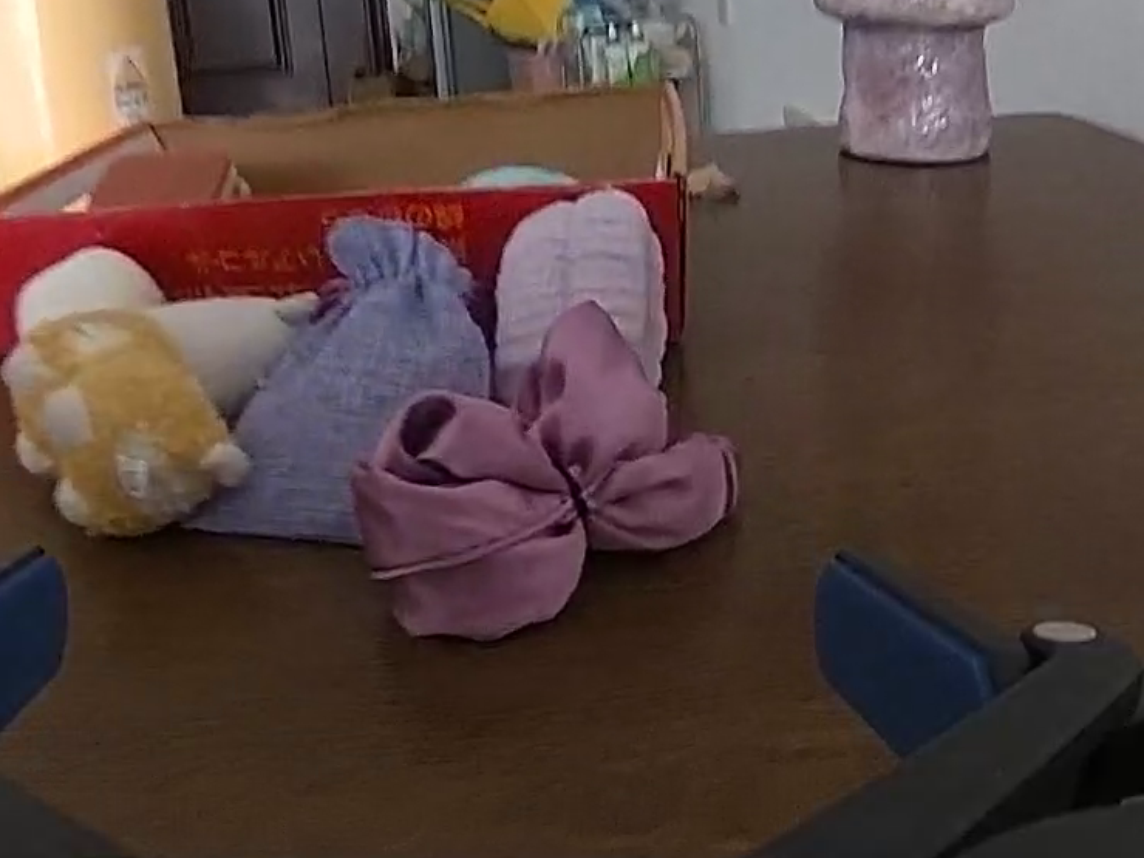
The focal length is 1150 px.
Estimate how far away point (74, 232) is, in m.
0.488
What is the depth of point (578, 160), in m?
0.677
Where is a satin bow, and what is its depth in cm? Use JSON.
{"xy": [481, 506], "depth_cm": 28.5}
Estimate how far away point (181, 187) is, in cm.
57.4
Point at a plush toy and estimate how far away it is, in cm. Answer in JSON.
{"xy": [112, 415], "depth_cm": 33.2}
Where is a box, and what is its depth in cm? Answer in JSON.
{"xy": [394, 156], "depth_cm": 69.4}
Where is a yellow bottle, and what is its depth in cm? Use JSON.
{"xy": [68, 31], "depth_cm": 68.3}
